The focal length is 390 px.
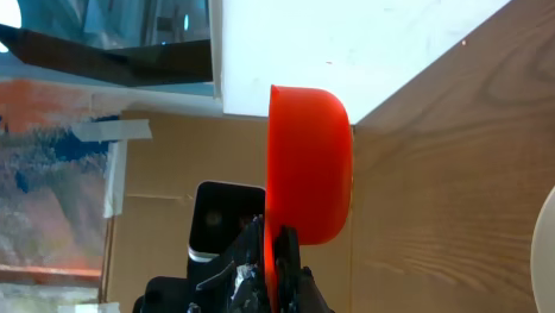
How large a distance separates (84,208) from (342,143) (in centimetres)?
94.5

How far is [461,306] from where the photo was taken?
0.521 meters

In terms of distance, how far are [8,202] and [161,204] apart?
360 millimetres

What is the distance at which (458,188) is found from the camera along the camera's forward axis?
0.554 metres

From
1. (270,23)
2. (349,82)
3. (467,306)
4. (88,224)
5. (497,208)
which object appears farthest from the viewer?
(88,224)

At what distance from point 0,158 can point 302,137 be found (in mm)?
1045

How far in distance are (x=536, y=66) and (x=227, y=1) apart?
1.248 ft

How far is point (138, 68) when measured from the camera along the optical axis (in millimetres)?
870

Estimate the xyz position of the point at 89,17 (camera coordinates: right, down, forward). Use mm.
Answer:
(-332, -245, 670)

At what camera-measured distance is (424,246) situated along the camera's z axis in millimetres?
629

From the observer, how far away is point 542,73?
42.0 cm

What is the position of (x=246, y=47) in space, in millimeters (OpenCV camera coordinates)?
(-52, -183, 647)

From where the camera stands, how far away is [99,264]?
0.901m

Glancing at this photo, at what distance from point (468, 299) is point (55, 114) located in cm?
95.4

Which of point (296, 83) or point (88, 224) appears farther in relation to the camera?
point (88, 224)

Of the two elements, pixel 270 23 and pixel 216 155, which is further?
pixel 216 155

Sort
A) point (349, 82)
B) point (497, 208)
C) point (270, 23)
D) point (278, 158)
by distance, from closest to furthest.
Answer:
point (278, 158) → point (497, 208) → point (270, 23) → point (349, 82)

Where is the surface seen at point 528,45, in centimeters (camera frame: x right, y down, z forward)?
(28.4, -12.5, 44.5)

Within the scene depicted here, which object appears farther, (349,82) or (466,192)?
(349,82)

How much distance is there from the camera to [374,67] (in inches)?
27.08

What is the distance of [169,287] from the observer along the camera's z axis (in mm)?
179

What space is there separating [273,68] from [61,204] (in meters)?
0.614

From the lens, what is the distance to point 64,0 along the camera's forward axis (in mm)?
626
